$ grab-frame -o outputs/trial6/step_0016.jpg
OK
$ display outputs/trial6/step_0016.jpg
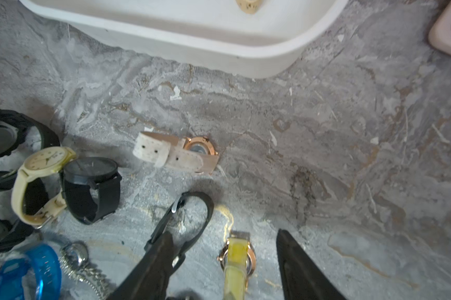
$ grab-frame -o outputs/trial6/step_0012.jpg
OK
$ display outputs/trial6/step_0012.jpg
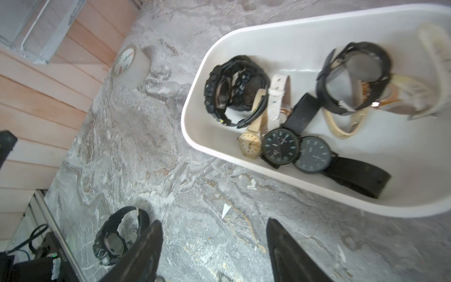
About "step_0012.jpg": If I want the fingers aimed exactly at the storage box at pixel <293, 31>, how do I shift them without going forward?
right: 9.0 cm and up: 11.1 cm

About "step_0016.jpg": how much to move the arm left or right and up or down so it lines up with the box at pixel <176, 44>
left: 3.2 cm and up: 9.0 cm

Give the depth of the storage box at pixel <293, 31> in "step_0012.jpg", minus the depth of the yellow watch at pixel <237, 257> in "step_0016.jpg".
4.6 cm

